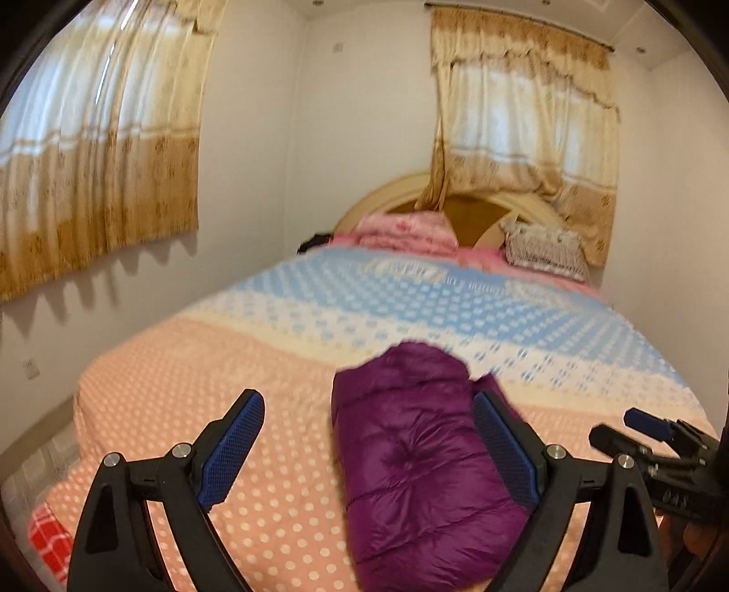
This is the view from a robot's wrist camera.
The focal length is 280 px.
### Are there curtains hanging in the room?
Yes, curtains are hanging in the room.

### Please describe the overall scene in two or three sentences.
The photo shows a bedroom with pale walls and a large bed covered in a patterned bedspread of peach, cream and blue. A purple quilted item lies on the bed between the dark gripper fingers in the foreground, and pillows and pink bedding rest near the rounded headboard. Beige and gold curtains hang on the left and above the headboard.

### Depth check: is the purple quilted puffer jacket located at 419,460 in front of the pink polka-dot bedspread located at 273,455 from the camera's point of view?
yes

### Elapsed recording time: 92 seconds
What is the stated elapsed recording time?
92 seconds

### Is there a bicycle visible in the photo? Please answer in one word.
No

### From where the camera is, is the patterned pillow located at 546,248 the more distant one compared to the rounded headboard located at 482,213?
no

